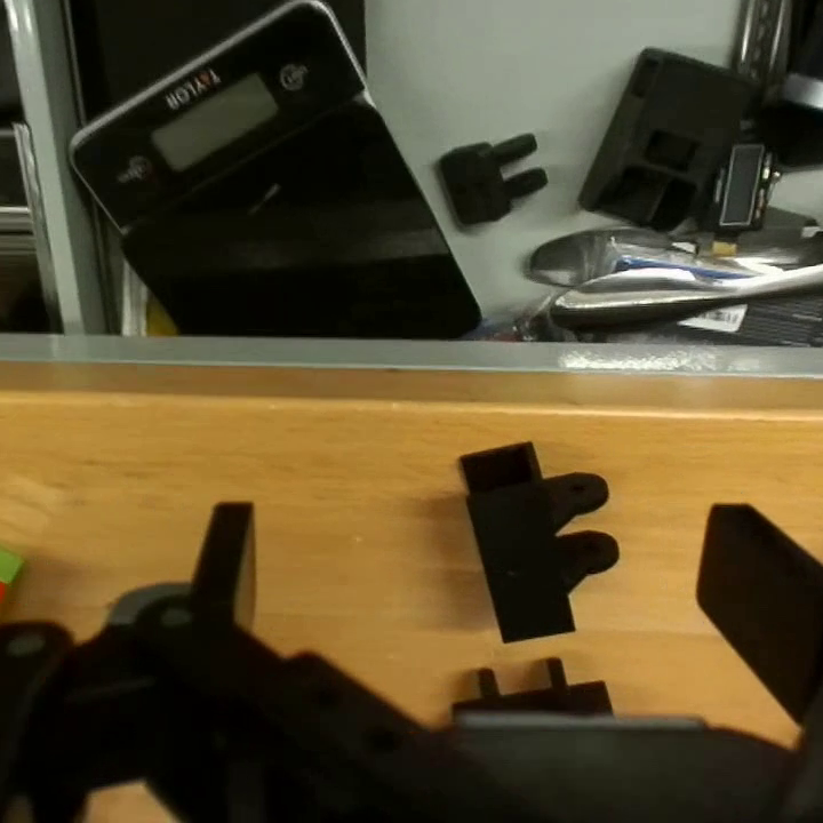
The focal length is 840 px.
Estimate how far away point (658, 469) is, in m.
0.36
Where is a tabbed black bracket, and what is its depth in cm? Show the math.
Pixel: (526, 504)
Edge pixels: (528, 443), (562, 632)
Size in the image = √((562 − 528)² + (632 − 443)²) = 192 px
Physical size ≈ 8.2 cm
Distance = focal length × physical size / size in the image = 840 × 8.2 / 192 = 35.9 cm
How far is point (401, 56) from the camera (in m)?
0.43
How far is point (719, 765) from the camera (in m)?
0.09
